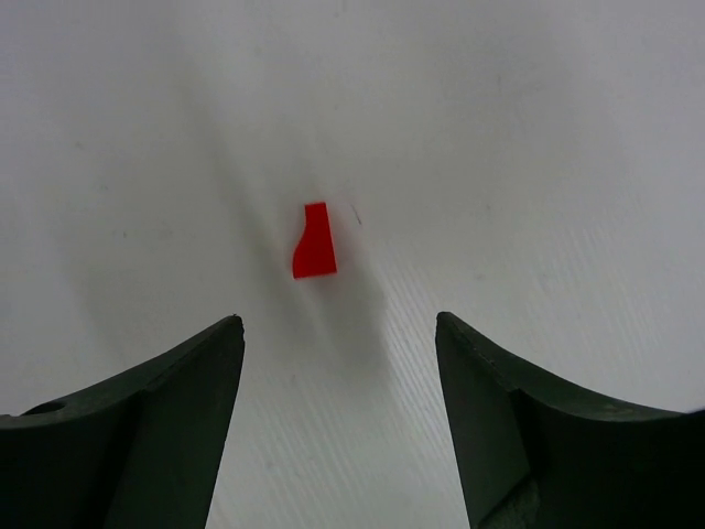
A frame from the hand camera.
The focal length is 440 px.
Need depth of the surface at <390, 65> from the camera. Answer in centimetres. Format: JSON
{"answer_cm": 20.9}
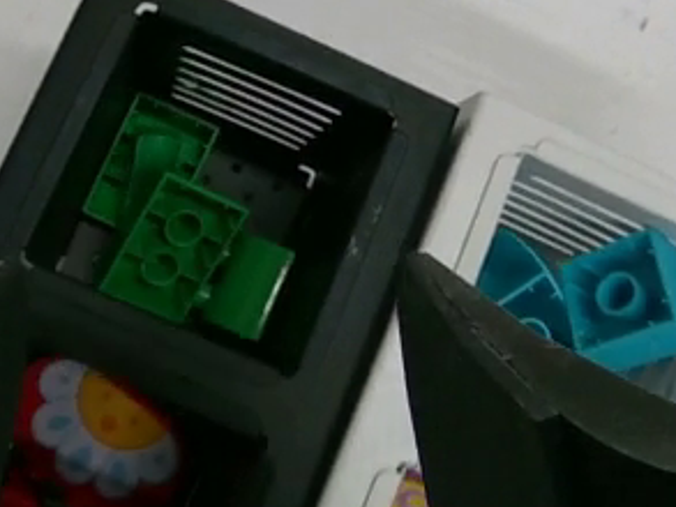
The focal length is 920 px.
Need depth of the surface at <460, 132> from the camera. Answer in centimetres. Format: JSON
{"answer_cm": 25.7}
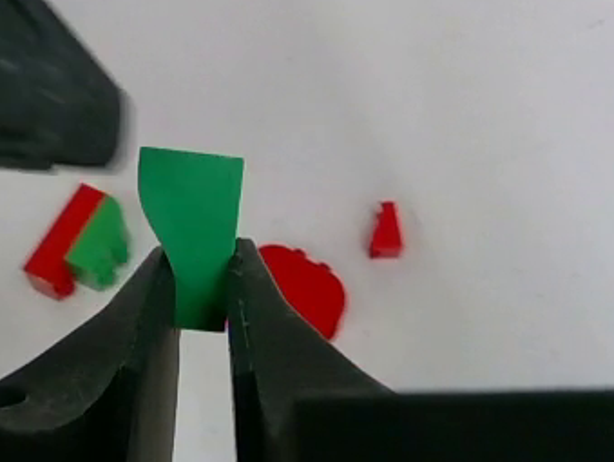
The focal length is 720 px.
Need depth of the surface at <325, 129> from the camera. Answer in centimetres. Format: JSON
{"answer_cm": 48.6}
